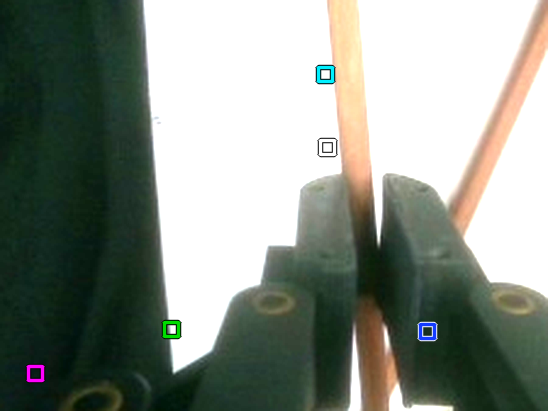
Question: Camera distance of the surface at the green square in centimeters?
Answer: about 16.7 cm

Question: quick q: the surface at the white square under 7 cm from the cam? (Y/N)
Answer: N

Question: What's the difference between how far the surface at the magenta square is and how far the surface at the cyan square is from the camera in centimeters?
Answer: about 3.9 cm

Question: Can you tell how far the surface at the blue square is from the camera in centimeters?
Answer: about 7.2 cm

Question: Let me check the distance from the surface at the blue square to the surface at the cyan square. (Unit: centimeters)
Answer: about 10.8 cm

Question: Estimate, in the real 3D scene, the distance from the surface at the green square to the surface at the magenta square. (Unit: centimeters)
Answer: about 6.9 cm

